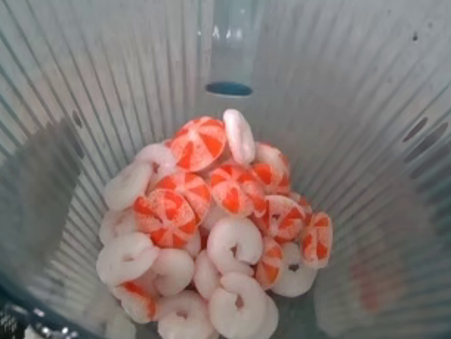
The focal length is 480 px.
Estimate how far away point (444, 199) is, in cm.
11.2
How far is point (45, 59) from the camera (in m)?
0.112
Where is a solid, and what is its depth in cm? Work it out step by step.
Pixel: (212, 243)
Opposite edges: (207, 253), (259, 232)
Apparent size = √((259 − 207)² + (253 − 232)²) = 56 px
Real size ≈ 1.4 cm
Distance from the camera = focal length × real size / apparent size = 480 × 1.4 / 56 = 12.0 cm
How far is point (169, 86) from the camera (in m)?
0.147
